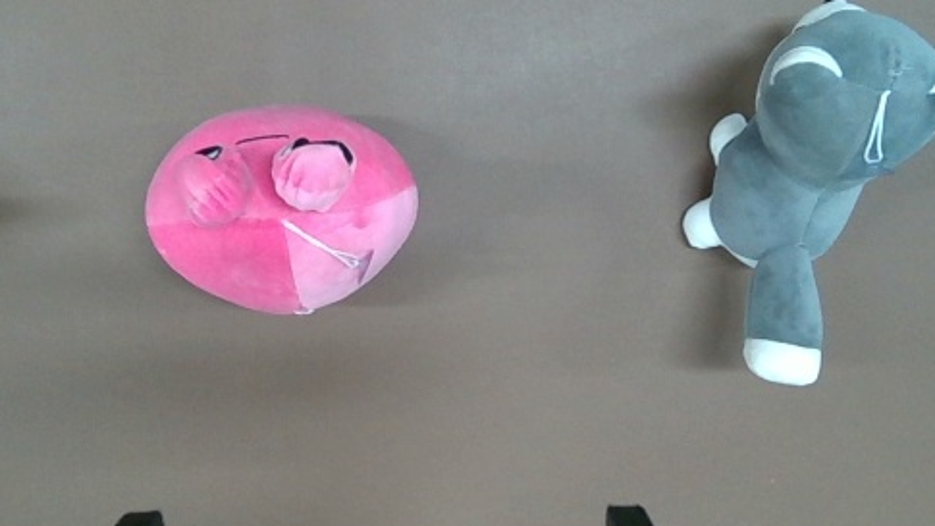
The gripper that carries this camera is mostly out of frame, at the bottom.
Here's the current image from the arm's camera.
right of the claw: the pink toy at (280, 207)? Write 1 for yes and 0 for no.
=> 0
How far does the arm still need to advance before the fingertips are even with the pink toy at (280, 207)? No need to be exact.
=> Around 31 centimeters.
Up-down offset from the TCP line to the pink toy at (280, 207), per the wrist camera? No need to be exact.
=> Up by 5 centimeters.
